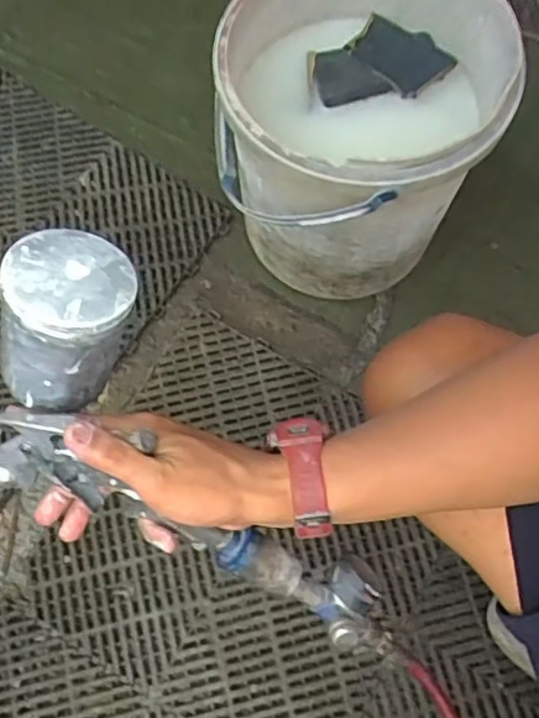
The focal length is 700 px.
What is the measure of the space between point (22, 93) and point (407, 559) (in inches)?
31.99

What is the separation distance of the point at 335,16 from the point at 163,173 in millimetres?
305

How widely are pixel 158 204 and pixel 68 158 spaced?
14.6 centimetres

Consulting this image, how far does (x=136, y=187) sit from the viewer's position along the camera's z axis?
929mm

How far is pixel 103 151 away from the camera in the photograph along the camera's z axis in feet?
3.104

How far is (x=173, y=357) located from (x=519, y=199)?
0.488 metres

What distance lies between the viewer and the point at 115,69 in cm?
106.0

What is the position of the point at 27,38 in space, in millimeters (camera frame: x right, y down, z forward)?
(-359, -475, 1016)

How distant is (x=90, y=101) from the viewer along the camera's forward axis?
3.212ft

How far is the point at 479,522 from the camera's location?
508 mm

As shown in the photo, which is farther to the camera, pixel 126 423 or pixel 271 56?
pixel 271 56

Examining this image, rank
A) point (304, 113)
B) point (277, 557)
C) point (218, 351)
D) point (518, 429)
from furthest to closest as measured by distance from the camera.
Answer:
point (218, 351)
point (304, 113)
point (277, 557)
point (518, 429)

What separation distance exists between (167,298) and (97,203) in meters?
0.171

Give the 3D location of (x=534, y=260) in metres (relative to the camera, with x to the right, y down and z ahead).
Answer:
(0.338, -0.126, 0.899)

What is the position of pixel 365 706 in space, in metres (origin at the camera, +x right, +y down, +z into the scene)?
(0.100, 0.365, 0.749)

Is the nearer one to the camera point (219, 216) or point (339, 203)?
point (339, 203)

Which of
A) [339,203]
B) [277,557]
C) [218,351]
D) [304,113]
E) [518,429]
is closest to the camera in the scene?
[518,429]

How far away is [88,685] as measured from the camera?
29.73 inches

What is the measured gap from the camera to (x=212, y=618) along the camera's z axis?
2.544 ft

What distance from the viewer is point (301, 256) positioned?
2.643 ft

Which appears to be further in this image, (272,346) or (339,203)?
(272,346)

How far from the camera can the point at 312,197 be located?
2.195ft

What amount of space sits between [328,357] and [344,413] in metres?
0.078
